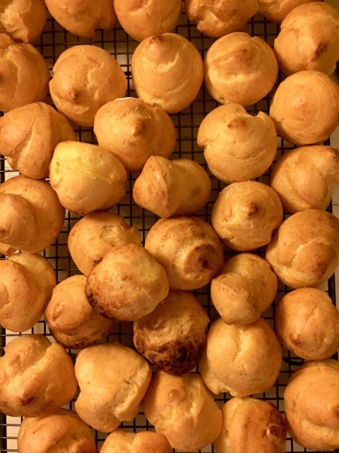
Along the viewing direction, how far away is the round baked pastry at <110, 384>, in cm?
45.2 centimetres
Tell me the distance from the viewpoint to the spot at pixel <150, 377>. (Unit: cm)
46.7 centimetres
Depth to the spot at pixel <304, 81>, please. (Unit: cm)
46.4 centimetres
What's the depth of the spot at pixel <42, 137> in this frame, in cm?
46.5 centimetres
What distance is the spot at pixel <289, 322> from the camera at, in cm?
45.7 centimetres
